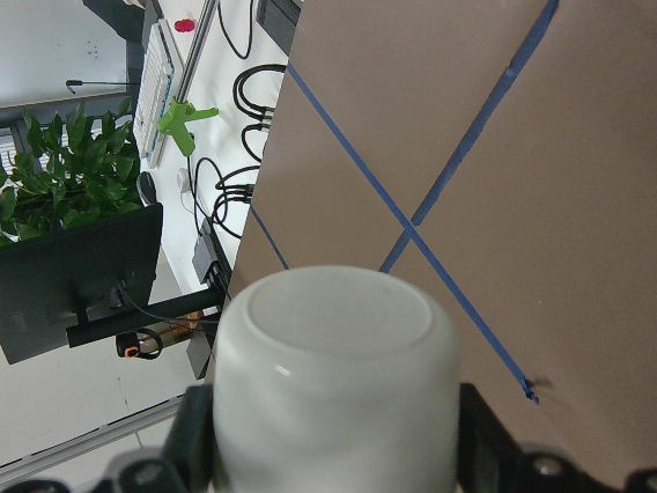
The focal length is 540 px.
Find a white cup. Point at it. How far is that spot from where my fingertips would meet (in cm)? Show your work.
Where the fingertips would meet: pixel (328, 409), depth ≈ 16.0 cm
White cup: pixel (337, 365), depth ≈ 10.6 cm
Forward = object depth - fingertip depth = 10.6 - 16.0 = -5.4 cm
Right of the fingertips ≈ -0.2 cm
Down from the fingertips ≈ -2.8 cm
Straight-line distance = √(forward² + right² + down²) = √((-5.4)² + (-0.2)² + (-2.8)²) = 6.1 cm
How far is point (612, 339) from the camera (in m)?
0.332
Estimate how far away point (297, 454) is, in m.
0.107
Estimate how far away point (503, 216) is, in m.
0.382
